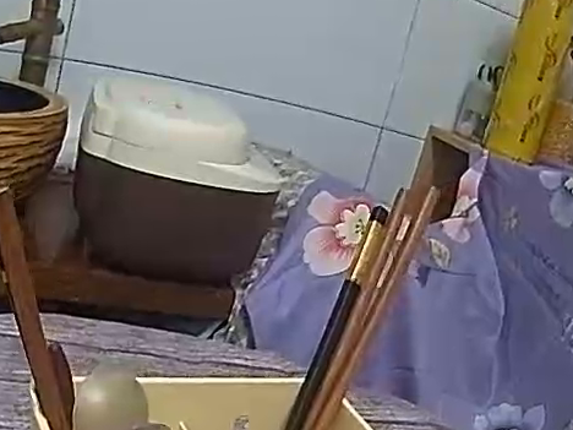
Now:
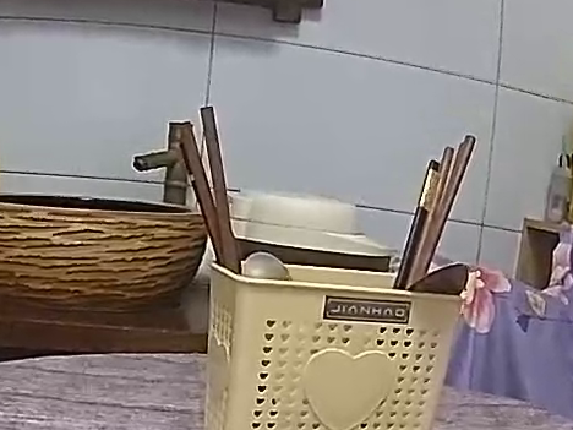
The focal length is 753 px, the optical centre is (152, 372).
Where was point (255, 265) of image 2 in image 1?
[98, 391]
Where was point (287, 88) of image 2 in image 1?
out of view
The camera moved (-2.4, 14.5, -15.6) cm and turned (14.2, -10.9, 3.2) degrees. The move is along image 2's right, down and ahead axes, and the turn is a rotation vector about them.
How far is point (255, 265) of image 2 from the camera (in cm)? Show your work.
Same point in image 1: (98, 391)
Lens distortion: small
With the camera's turn undone = (98, 391) rotated by (-14.2, 10.9, -3.2) degrees = (250, 583)
Shift in y = 583 − 265 = 318 px
Pixels from centre = 583 − 372 = 211 px
Depth = (focal length × move down − pixels from centre × move ahead) ÷ shift = (753 × 14.5 − 211 × (-15.6)) ÷ 318 = (10918.5 − (-3291.6)) ÷ 318 = 14210.1 ÷ 318 = 44.7 cm
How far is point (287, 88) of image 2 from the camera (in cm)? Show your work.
Same point in image 1: out of view, so can't triangulate
Depth ≈ 135.6 cm
